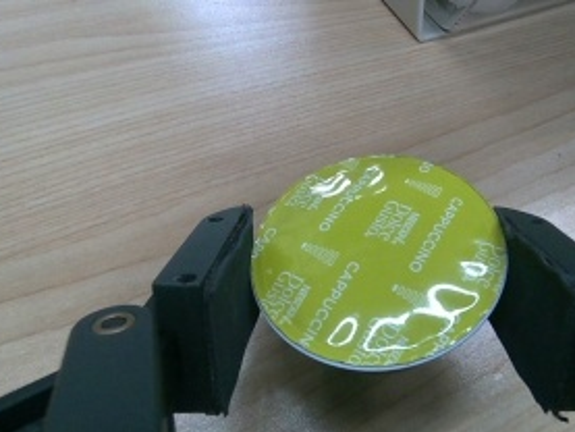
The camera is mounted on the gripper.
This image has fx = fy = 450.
A grasp on the yellow-green capsule requires a jaw opening of about 5.0 cm.
The depth of the yellow-green capsule is 8.8 cm.
